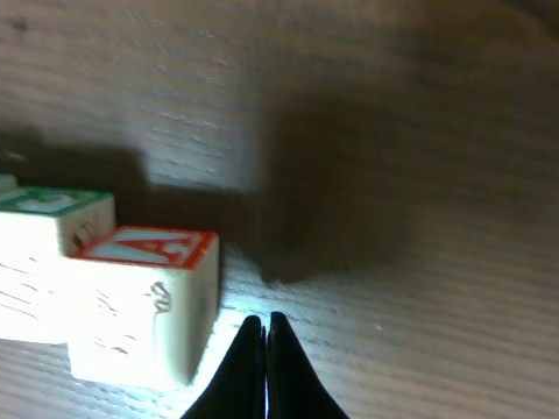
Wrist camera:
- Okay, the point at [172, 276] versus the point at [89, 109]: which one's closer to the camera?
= point at [172, 276]
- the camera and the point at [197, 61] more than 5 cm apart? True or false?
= True
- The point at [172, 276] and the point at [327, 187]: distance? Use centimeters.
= 4.8
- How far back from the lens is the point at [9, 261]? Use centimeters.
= 8.0
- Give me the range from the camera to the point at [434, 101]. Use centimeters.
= 9.9
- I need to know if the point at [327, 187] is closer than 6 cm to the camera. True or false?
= False
